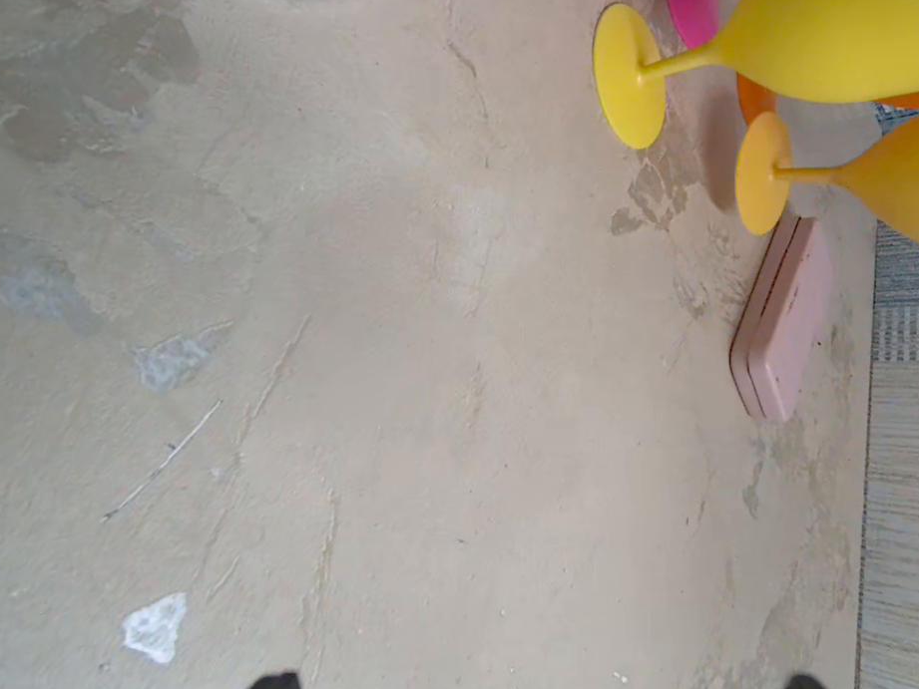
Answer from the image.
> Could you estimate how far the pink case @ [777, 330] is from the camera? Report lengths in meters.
0.474 m
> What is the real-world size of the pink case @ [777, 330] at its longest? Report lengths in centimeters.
15.9 cm
